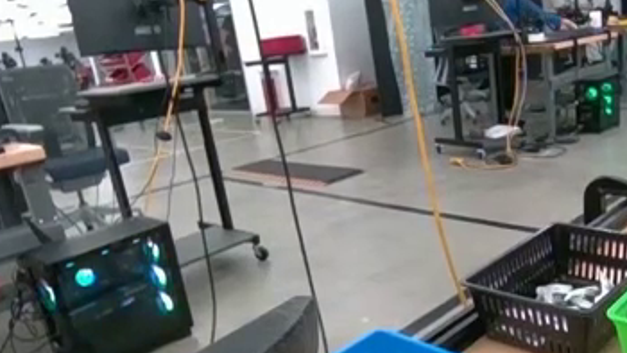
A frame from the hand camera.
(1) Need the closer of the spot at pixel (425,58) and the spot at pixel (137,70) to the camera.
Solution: spot at pixel (137,70)
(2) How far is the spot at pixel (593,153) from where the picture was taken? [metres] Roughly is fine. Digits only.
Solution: 3.4
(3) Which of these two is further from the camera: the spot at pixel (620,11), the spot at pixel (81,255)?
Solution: spot at pixel (620,11)
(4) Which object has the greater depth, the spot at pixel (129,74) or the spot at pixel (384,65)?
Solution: spot at pixel (384,65)
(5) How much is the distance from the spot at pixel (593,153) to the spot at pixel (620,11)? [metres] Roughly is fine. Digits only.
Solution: 1.7
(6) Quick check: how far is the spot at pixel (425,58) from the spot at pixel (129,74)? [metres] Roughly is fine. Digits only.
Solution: 2.2
